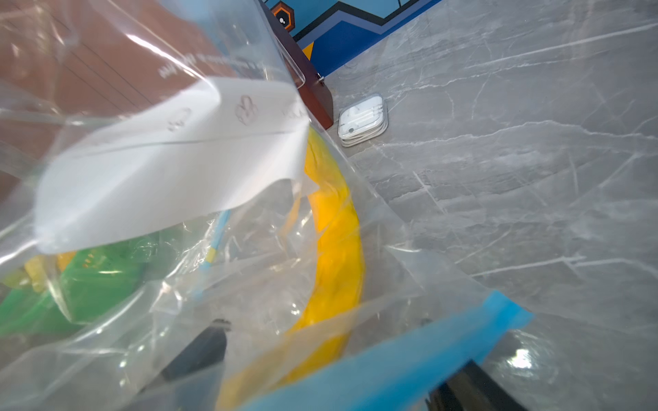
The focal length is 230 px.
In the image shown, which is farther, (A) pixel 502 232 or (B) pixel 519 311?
(A) pixel 502 232

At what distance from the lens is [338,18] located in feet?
1.40

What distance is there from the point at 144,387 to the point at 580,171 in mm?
240

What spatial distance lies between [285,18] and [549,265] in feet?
1.63

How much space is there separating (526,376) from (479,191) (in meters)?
0.11

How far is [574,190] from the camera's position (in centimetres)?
14.5

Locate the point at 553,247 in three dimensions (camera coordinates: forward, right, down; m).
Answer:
(0.135, 0.136, 0.025)

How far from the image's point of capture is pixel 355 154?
0.901 ft

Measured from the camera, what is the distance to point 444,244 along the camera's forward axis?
0.17 metres

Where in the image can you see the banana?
(338, 248)

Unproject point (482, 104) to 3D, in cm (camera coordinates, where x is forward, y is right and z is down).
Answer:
(21.8, 15.2, -8.5)

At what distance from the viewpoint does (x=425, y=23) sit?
363 mm

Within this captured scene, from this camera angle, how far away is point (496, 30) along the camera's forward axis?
0.867 feet

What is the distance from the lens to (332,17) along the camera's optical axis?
0.43 m

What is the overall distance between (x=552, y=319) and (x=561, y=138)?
12.1cm

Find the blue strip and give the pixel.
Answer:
[409, 351]

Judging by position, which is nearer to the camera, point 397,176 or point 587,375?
point 587,375

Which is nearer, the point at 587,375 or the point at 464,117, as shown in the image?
the point at 587,375

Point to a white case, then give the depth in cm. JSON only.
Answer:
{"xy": [362, 119], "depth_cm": 28.6}

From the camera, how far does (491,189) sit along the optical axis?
0.562 feet
